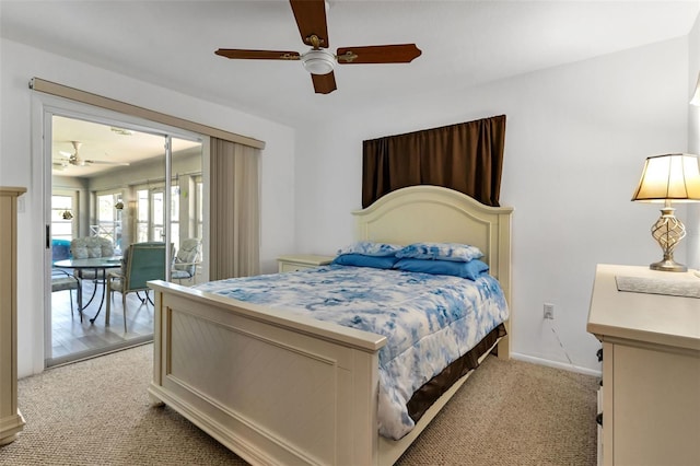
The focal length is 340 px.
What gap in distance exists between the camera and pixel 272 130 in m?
4.21

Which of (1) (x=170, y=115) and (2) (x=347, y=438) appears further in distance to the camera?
(1) (x=170, y=115)

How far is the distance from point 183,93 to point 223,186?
0.95m

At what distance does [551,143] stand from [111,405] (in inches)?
140

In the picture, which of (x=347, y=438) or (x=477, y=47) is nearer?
(x=347, y=438)

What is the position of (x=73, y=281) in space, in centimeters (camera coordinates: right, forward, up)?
(-248, 306, -44)

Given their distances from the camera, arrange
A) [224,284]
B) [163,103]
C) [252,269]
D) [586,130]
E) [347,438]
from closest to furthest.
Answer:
[347,438]
[224,284]
[586,130]
[163,103]
[252,269]

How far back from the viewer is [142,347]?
303cm

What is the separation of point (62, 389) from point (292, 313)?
1.91 m

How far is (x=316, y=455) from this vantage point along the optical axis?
1300 millimetres

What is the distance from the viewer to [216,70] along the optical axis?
9.18 feet

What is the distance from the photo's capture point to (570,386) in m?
2.35

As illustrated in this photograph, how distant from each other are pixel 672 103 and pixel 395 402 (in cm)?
272

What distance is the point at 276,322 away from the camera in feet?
4.59

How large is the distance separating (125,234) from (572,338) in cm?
401

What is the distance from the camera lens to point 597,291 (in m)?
1.36

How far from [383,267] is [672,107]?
2.30 m

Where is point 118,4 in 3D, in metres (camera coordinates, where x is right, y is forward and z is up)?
(-1.34, 1.97, 1.32)

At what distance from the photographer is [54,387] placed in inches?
89.1

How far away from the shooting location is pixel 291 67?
2.74 meters

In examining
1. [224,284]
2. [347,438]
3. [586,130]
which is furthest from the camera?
[586,130]

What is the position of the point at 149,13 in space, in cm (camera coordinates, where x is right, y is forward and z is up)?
(-121, 205, 132)

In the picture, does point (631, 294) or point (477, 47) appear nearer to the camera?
point (631, 294)
